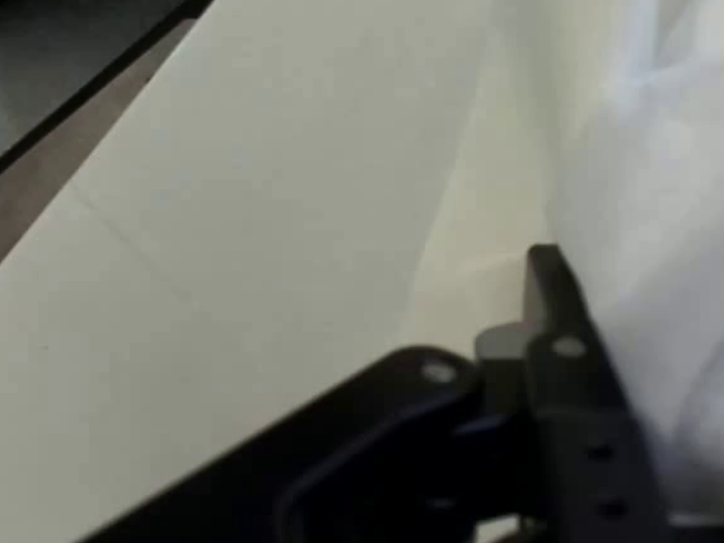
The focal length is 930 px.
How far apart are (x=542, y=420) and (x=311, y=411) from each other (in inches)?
1.09

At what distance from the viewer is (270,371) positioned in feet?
0.802

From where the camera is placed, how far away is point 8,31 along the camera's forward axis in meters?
0.350

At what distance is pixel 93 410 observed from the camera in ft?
0.867

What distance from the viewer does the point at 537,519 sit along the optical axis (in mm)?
93

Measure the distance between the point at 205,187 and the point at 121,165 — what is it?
0.078 feet

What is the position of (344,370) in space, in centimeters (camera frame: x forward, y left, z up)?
(23.8, 0.4, -2.5)

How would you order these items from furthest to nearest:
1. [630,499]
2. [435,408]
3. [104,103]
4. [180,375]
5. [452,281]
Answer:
[104,103]
[180,375]
[452,281]
[435,408]
[630,499]

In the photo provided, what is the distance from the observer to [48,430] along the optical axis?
0.888 ft

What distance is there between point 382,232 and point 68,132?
0.183 metres

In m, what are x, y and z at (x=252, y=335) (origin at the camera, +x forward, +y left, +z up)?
(0.243, 0.028, -0.016)

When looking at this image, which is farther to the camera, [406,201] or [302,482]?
[406,201]

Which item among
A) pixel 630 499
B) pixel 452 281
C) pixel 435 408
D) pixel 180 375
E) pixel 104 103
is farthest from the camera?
pixel 104 103

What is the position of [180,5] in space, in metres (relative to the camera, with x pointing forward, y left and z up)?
(0.328, 0.064, 0.094)

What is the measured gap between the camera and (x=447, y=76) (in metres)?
0.210

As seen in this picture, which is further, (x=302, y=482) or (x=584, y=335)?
(x=584, y=335)

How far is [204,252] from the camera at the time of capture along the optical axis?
0.789 ft

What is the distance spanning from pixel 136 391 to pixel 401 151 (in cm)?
10.1

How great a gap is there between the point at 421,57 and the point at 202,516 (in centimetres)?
13.9

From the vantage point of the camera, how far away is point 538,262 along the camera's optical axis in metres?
0.158

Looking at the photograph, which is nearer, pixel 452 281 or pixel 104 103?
pixel 452 281

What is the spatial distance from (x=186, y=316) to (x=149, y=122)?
5.1cm

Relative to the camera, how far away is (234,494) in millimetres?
99
